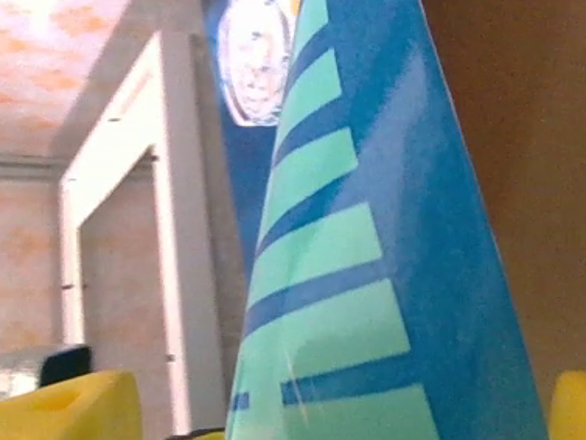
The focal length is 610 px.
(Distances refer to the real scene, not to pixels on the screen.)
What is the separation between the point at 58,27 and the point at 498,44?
1.752ft

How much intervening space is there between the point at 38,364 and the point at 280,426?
0.17m

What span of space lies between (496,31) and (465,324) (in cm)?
14.3

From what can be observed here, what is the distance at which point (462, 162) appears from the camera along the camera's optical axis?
93 mm

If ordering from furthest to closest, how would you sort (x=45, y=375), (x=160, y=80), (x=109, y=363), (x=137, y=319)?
(x=109, y=363)
(x=137, y=319)
(x=160, y=80)
(x=45, y=375)

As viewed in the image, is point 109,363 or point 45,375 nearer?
point 45,375

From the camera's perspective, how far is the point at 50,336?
37.54 inches

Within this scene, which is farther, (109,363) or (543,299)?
(109,363)

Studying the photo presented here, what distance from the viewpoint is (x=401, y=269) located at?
91mm

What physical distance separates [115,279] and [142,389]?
4.76 inches

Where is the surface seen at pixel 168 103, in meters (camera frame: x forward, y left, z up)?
(0.415, 0.084, 0.079)

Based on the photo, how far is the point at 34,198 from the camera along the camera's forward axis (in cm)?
98.0

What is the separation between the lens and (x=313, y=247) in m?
0.10

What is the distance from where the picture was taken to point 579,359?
175mm

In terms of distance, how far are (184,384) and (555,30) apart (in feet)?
0.96

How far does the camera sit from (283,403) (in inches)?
3.61

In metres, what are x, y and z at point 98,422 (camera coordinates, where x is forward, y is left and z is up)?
(0.084, 0.025, -0.026)

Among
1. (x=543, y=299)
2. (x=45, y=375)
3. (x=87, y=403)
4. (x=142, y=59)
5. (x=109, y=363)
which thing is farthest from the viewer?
(x=109, y=363)

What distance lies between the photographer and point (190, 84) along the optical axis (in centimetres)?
42.5

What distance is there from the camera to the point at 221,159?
39.2 cm

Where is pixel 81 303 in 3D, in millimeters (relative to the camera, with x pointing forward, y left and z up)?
(671, 222, -87)

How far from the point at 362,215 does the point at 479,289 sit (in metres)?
0.02
